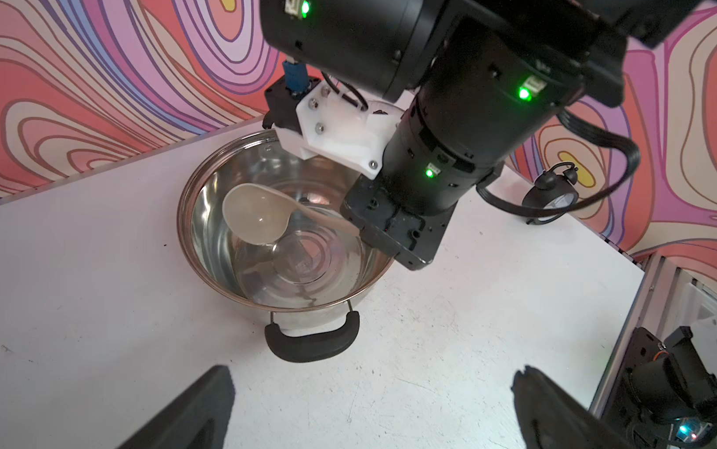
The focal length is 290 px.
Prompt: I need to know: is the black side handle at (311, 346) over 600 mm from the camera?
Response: Nope

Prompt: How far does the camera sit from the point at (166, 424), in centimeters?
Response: Approximately 7.3 cm

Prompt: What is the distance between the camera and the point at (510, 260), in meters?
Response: Approximately 0.496 m

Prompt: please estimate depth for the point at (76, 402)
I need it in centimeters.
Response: Approximately 32.2 cm

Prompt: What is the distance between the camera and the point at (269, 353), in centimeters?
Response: Approximately 36.9 cm

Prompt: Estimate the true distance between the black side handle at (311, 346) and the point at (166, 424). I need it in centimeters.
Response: Approximately 19.5 cm

